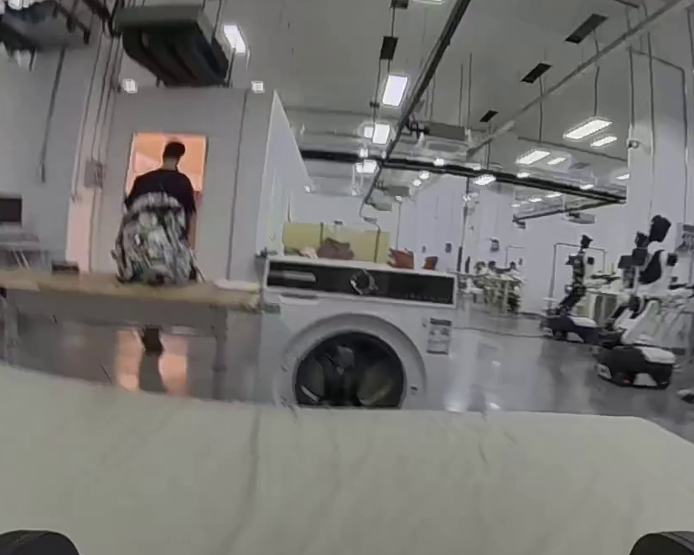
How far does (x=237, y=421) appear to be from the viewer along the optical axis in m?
0.769

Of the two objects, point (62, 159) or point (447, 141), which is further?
point (447, 141)

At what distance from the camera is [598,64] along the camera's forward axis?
6.621 m

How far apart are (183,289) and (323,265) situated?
0.422 meters

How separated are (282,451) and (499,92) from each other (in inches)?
355.89

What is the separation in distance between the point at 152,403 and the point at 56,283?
69.9 cm

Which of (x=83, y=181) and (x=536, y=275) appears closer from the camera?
(x=83, y=181)

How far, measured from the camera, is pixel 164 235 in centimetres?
136.8

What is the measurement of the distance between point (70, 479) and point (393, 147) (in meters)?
7.834

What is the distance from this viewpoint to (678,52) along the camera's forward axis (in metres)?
5.453

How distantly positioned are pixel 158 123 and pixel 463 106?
17.550 feet

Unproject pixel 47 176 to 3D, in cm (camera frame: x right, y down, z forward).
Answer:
(-389.7, -136.5, 536.2)

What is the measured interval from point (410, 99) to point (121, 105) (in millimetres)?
4585

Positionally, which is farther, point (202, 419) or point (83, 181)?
point (83, 181)

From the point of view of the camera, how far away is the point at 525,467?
2.159ft

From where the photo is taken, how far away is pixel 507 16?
697.5cm

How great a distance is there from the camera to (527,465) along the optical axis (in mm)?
666

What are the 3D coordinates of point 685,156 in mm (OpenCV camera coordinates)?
(4775, -1789, 5536)

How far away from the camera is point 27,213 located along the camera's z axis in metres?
5.361

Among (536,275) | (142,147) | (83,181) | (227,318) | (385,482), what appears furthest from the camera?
(536,275)

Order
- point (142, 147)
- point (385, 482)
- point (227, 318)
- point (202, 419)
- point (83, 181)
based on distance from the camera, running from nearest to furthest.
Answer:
point (385, 482)
point (202, 419)
point (227, 318)
point (83, 181)
point (142, 147)

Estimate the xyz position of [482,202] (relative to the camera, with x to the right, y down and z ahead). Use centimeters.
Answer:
(221.7, -125.3, 757.9)

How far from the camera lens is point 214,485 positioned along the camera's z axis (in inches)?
21.12
